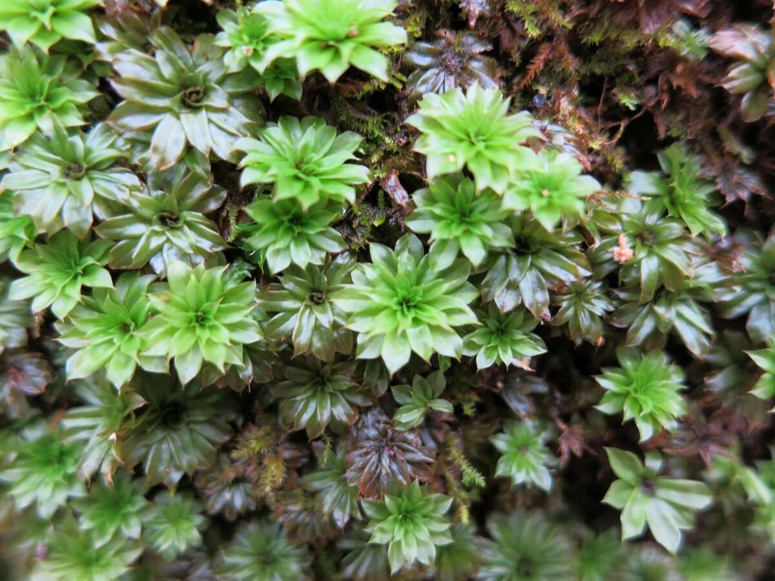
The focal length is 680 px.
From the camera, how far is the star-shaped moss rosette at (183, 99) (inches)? 2.8 in
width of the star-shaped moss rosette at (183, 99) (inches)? 0.6 in
